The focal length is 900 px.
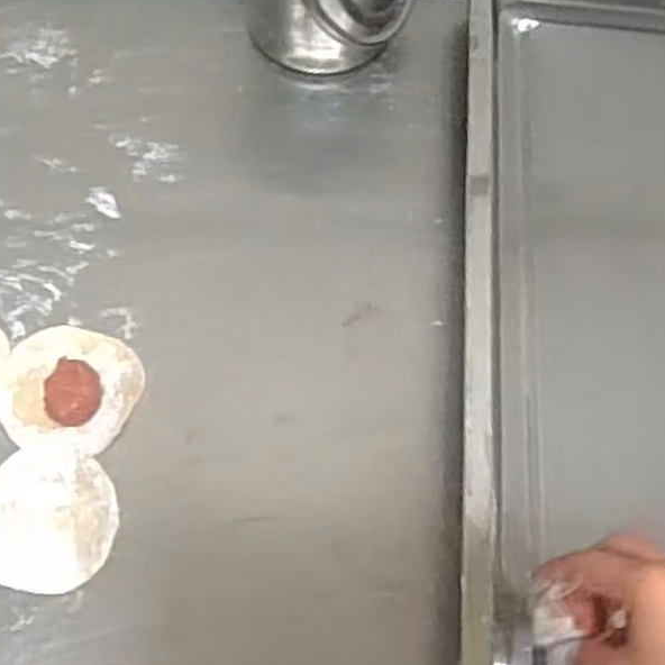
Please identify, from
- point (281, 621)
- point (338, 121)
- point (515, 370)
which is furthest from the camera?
point (338, 121)

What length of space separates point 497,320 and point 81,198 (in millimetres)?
282

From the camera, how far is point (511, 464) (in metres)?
0.535

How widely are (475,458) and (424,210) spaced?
19.1 centimetres

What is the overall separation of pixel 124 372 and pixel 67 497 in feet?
0.268

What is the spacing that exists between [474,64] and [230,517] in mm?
331

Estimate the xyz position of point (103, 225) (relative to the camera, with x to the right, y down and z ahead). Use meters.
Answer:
(-0.151, -0.071, 0.583)

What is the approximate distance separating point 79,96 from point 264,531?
332 millimetres

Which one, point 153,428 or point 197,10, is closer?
point 153,428

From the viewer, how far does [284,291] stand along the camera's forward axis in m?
0.576

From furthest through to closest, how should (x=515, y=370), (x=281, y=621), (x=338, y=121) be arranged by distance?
(x=338, y=121) → (x=515, y=370) → (x=281, y=621)

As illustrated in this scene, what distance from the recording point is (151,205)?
0.590 meters

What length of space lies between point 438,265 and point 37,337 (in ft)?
0.848

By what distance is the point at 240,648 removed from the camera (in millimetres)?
486

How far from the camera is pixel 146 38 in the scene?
64.9 cm

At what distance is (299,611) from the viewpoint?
0.503 metres

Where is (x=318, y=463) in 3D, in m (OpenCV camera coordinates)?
(-0.009, 0.077, 0.535)

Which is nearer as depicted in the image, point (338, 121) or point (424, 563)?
point (424, 563)

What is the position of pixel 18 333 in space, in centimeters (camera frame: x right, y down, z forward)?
(-19.4, 0.0, 54.3)

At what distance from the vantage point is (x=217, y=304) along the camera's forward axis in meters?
0.565

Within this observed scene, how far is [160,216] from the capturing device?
1.924ft

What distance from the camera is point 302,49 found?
64.9cm
